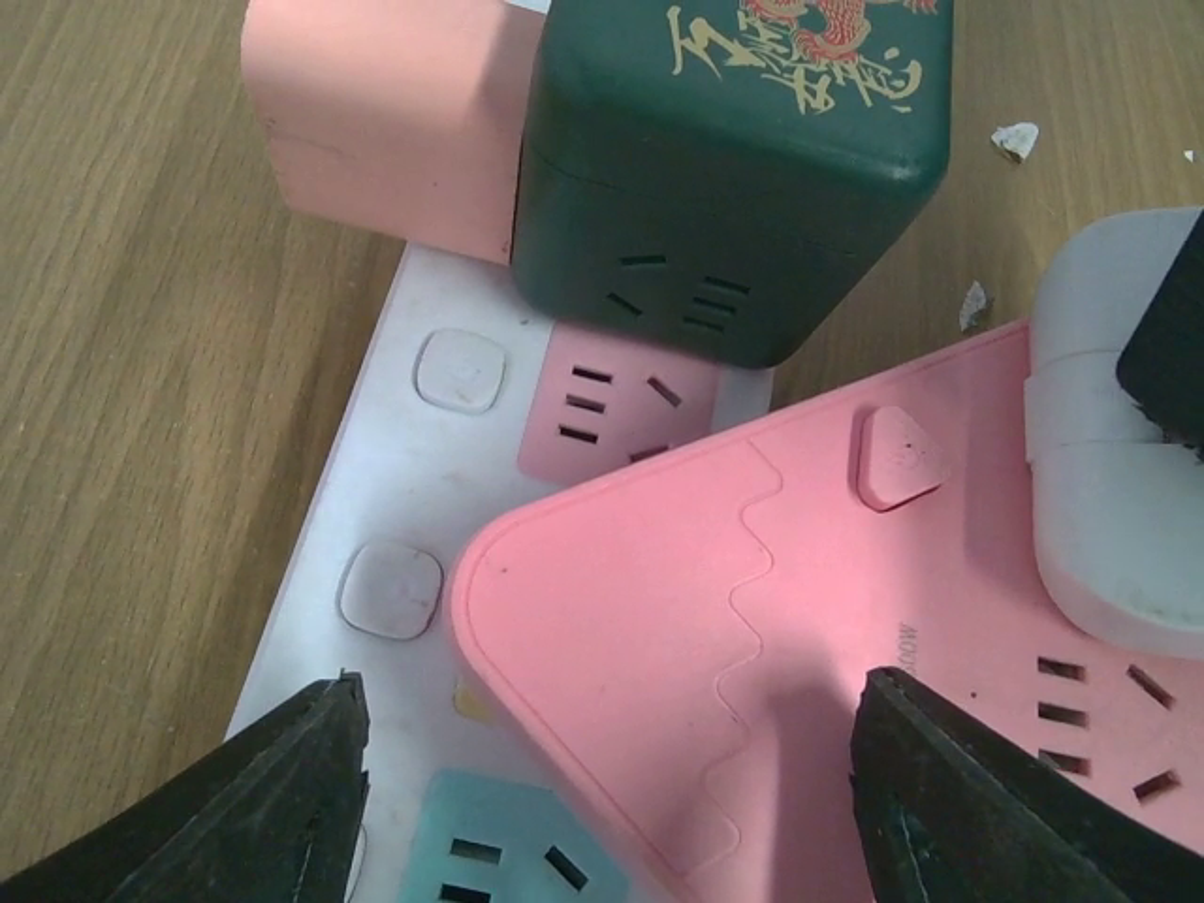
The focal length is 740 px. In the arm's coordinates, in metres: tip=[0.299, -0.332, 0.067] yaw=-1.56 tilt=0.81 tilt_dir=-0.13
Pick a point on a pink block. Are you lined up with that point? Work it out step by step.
Pink block: pixel (680, 621)
Spot straight below the gripper: (605, 723)
Error right in the picture ≈ 0.010 m
Error up in the picture ≈ 0.013 m
Picture right, in the arm's axes = (cos(yaw), sin(yaw)) = (cos(-1.56), sin(-1.56)) = (0.011, -1.000)
Picture up, in the arm's axes = (-sin(yaw), cos(yaw)) = (1.000, 0.011)
Move = error right · picture right + error up · picture up = 0.010 · (0.011, -1.000) + 0.013 · (1.000, 0.011) = (0.013, -0.010) m
Target = tip + move = (0.299, -0.332) + (0.013, -0.010) = (0.312, -0.342) m
Length of the move = √(0.013² + (-0.010)²) = 0.016 m
Lined up (within 0.02 m)? 0.016 < 0.02, so yes
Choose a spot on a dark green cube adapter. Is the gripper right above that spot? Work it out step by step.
Dark green cube adapter: pixel (728, 155)
Spot straight below the gripper: (605, 723)
Error right in the picture ≈ 0.014 m
Error up in the picture ≈ 0.068 m
Picture right, in the arm's axes = (cos(yaw), sin(yaw)) = (cos(-1.56), sin(-1.56)) = (0.011, -1.000)
Picture up, in the arm's axes = (-sin(yaw), cos(yaw)) = (1.000, 0.011)
Move = error right · picture right + error up · picture up = 0.014 · (0.011, -1.000) + 0.068 · (1.000, 0.011) = (0.068, -0.013) m
Target = tip + move = (0.299, -0.332) + (0.068, -0.013) = (0.367, -0.345) m
Length of the move = √(0.068² + (-0.013)²) = 0.069 m
Lined up (within 0.02 m)? 0.069 ≥ 0.02, so no
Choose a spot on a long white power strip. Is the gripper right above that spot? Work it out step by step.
Long white power strip: pixel (486, 405)
Spot straight below the gripper: (605, 723)
Error right in the picture ≈ -0.017 m
Error up in the picture ≈ 0.055 m
Picture right, in the arm's axes = (cos(yaw), sin(yaw)) = (cos(-1.56), sin(-1.56)) = (0.011, -1.000)
Picture up, in the arm's axes = (-sin(yaw), cos(yaw)) = (1.000, 0.011)
Move = error right · picture right + error up · picture up = -0.017 · (0.011, -1.000) + 0.055 · (1.000, 0.011) = (0.055, 0.018) m
Target = tip + move = (0.299, -0.332) + (0.055, 0.018) = (0.354, -0.314) m
Length of the move = √(0.055² + 0.018²) = 0.058 m
Lined up (within 0.02 m)? 0.058 ≥ 0.02, so no
